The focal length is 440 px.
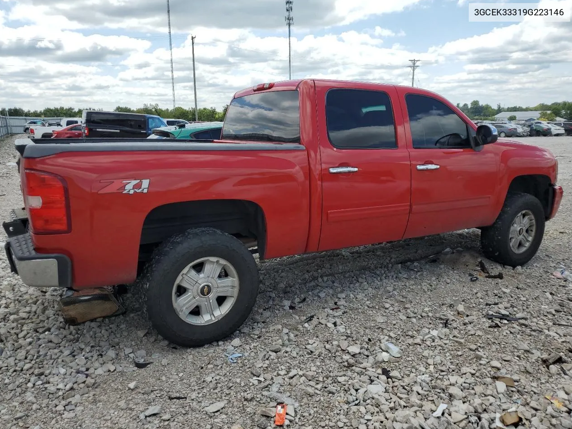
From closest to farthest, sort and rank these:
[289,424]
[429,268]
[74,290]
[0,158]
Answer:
[289,424]
[74,290]
[429,268]
[0,158]

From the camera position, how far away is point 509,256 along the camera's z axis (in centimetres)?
495

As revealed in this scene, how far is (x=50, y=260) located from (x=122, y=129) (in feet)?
33.8

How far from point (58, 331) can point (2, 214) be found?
5556 mm

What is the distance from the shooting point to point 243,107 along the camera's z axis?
4.51 m

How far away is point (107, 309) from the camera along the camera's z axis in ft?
11.6

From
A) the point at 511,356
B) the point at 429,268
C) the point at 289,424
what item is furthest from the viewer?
the point at 429,268

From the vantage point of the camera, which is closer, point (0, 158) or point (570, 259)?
point (570, 259)

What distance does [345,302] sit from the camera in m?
4.12

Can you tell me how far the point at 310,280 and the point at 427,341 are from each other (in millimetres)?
1540

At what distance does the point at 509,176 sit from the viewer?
484cm

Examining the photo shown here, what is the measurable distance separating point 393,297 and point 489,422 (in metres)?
1.76

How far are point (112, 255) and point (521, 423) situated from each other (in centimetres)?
269

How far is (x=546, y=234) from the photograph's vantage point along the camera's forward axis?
6478mm

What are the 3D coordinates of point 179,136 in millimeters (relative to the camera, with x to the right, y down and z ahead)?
(-1987, -1455, 8243)

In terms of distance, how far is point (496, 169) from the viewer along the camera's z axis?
4.71 metres

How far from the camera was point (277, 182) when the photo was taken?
11.2 feet

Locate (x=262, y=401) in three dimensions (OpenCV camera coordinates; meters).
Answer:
(-0.15, 1.16, 2.74)

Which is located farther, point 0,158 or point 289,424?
point 0,158

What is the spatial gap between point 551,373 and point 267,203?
2.30 meters

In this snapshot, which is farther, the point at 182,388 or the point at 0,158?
the point at 0,158

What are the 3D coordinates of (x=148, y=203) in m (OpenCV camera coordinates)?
(-0.92, -0.08, 2.95)

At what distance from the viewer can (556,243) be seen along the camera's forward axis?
19.7 feet
